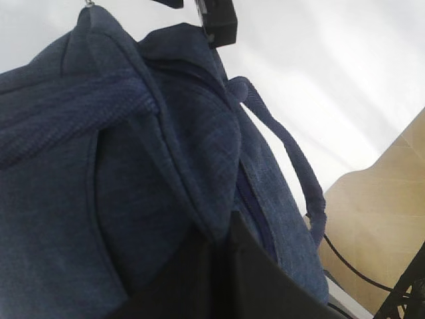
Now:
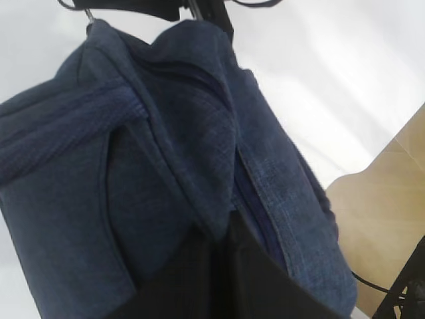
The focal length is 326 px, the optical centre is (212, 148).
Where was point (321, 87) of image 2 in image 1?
[327, 81]
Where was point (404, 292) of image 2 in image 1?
[408, 291]
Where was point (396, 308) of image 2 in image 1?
[399, 307]
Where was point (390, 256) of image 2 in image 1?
[391, 251]
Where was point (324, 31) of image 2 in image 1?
[331, 23]
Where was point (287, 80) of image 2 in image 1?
[293, 73]
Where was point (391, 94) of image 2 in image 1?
[399, 88]
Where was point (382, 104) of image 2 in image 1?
[389, 99]
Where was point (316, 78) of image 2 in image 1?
[322, 71]
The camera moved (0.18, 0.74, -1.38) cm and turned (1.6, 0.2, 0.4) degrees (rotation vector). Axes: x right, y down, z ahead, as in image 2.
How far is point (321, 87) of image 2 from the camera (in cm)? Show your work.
In image 1: (327, 81)
Lens distortion: small
Without the rotation = (327, 81) rotated by (-1.6, -0.2, -0.4) degrees = (325, 90)
Shift in x = 325 - 321 = 4 px, too small to triangulate
Depth by eye ≈ 53.6 cm
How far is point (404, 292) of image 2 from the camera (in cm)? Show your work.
In image 1: (408, 291)
Lens distortion: small
Without the rotation = (408, 291) rotated by (-1.6, -0.2, -0.4) degrees = (410, 300)
Shift in y = 300 - 292 = 8 px, too small to triangulate
Depth by eye ≈ 51.1 cm
